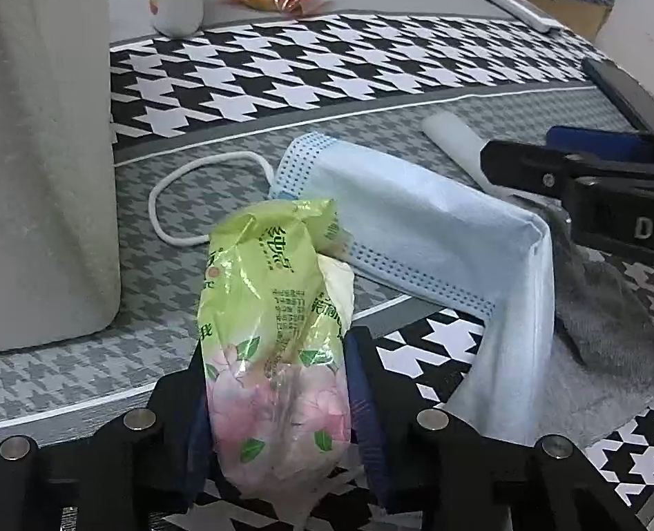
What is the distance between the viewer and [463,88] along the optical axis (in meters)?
0.248

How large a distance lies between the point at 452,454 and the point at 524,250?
69 mm

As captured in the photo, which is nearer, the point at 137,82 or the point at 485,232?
the point at 485,232

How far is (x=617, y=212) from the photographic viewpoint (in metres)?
0.094

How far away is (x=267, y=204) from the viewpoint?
115 mm

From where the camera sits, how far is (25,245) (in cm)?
7.8

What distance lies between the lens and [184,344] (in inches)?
5.00

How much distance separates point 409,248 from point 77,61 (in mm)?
115

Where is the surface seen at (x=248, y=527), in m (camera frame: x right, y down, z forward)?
(-0.019, 0.072, 0.099)

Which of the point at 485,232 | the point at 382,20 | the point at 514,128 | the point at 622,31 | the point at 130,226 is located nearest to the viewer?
the point at 485,232

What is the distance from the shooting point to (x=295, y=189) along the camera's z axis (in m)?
0.141

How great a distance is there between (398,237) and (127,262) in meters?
0.094

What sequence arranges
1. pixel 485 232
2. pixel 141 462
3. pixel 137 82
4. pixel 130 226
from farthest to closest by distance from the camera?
pixel 137 82 > pixel 130 226 > pixel 485 232 > pixel 141 462

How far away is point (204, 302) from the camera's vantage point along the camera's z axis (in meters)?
0.100

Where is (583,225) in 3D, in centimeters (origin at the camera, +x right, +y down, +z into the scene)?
(7.1, -0.9, 10.2)

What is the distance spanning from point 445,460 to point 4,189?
3.83 inches

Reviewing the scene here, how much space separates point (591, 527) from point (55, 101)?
0.419 feet

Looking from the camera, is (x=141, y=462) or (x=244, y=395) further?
(x=244, y=395)

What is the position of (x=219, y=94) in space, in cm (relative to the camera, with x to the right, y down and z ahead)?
(-5.6, -9.0, 20.6)

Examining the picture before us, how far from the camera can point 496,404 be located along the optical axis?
9.1 centimetres

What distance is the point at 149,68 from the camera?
0.702 feet

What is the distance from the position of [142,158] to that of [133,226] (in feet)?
0.130

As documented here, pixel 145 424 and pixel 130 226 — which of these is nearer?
pixel 145 424
